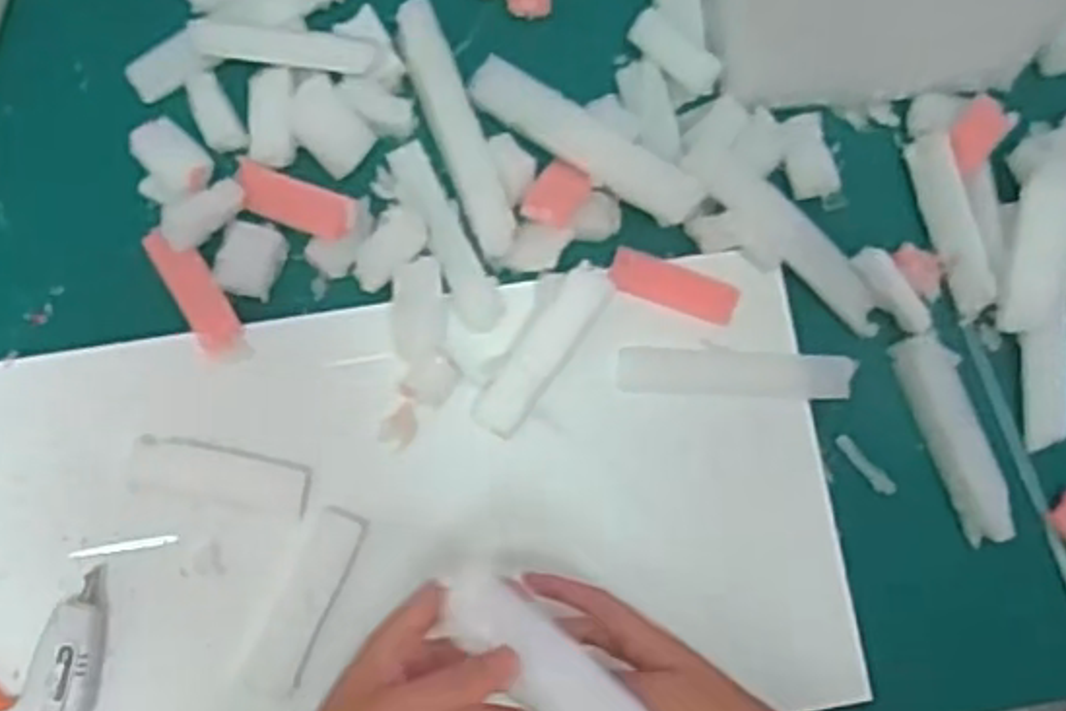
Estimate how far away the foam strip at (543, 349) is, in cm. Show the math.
Opposite edges: (599, 268), (486, 428)
Physical size ≈ 12.1 cm
Size in the image = √((599 - 486)² + (428 - 268)²) = 196 px
Focal length ≈ 1080 px
Depth = focal length × physical size / size in the image = 1080 × 12.1 / 196 = 66.7 cm
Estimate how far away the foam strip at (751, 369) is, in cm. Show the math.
Opposite edges: (616, 366), (852, 377)
Physical size ≈ 15.3 cm
Size in the image = √((852 - 616)² + (377 - 366)²) = 236 px
Depth = focal length × physical size / size in the image = 1080 × 15.3 / 236 = 70.0 cm
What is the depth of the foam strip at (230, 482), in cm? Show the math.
Opposite edges: (131, 458), (308, 494)
Physical size ≈ 11.2 cm
Size in the image = √((308 - 131)² + (494 - 458)²) = 181 px
Depth = focal length × physical size / size in the image = 1080 × 11.2 / 181 = 66.8 cm
